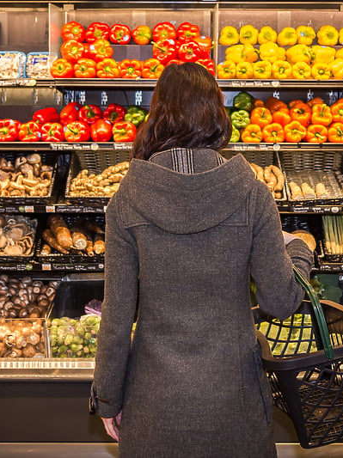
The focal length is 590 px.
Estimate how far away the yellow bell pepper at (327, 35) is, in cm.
393.8
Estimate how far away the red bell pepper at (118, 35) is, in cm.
395.7
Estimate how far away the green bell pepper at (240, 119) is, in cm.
386.3
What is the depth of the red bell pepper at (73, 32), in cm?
380.7
